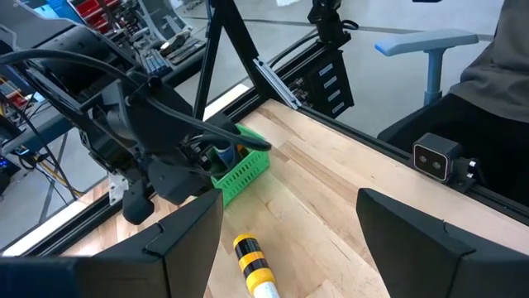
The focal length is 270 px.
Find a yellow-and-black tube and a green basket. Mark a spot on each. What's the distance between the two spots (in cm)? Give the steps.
Yellow-and-black tube: at (256, 270), depth ≈ 32.3 cm
Green basket: at (246, 170), depth ≈ 46.6 cm
Gap across the image ≈ 11.2 cm
Depth gap = 46.6 - 32.3 = 14.3 cm
Total distance = √(gap across the image² + depth gap²) = √(11.2² + 14.3²) = 18.2 cm
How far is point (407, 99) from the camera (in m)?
1.62
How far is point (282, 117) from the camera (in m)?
0.59
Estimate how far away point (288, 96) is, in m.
0.60
